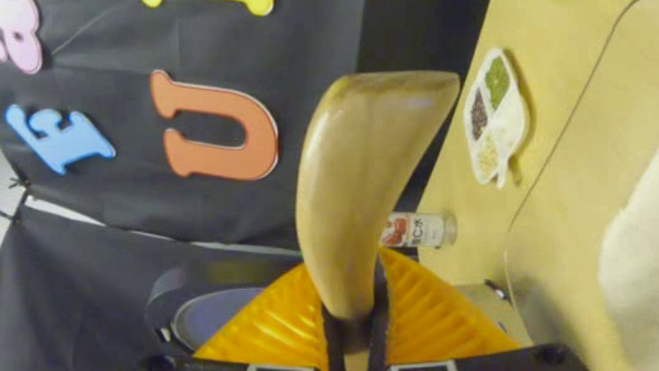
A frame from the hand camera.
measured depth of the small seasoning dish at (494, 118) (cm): 53
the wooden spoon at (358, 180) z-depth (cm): 8
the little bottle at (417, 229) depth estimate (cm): 66
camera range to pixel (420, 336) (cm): 9
